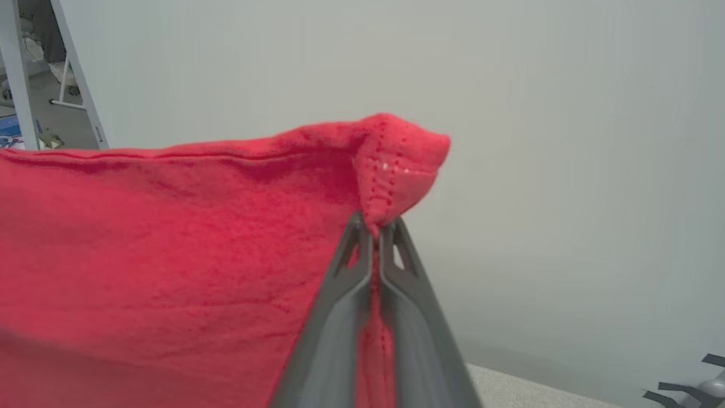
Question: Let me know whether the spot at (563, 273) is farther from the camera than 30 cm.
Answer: yes

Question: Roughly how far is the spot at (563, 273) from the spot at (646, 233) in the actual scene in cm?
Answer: about 12.2 cm

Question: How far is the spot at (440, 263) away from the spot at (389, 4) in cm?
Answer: about 39.7 cm

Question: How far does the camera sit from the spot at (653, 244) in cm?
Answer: about 47.4 cm

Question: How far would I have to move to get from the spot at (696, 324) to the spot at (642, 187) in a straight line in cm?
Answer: about 24.9 cm

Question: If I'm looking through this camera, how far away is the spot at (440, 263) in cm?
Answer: about 61.1 cm

